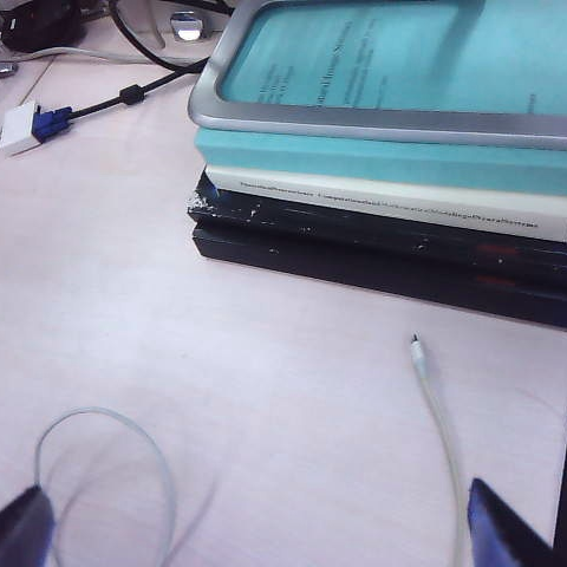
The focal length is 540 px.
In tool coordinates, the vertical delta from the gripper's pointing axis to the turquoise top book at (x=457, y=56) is 0.9 inches up.
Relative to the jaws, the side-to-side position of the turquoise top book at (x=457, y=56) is 3.7 inches to the right.
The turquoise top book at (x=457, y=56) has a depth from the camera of 13.6 inches.
